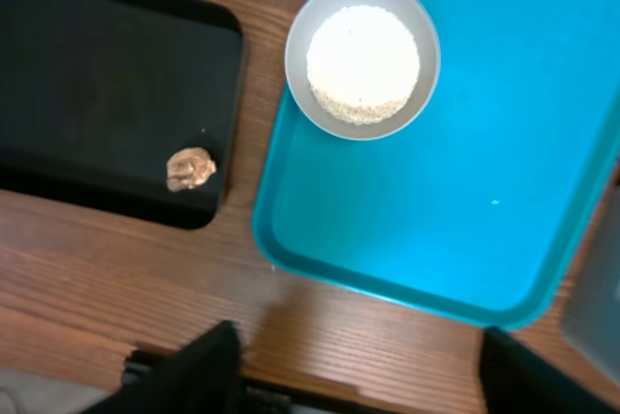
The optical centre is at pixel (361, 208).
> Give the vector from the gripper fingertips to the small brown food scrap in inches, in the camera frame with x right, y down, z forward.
(-6.0, -2.8, 9.5)
